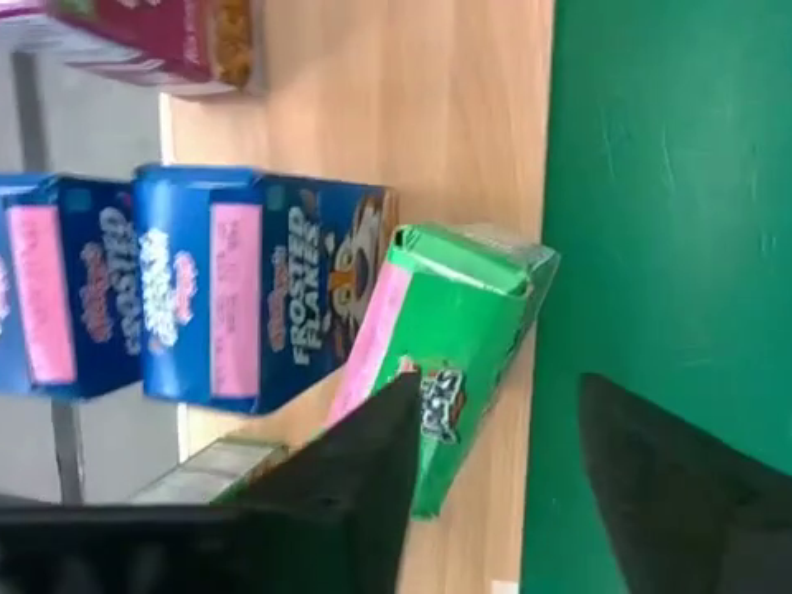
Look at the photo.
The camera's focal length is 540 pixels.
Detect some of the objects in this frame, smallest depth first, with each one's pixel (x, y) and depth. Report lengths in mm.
- green cereal box: [452, 307], 130 mm
- blue cereal box: [258, 286], 147 mm
- green cereal box: [220, 471], 260 mm

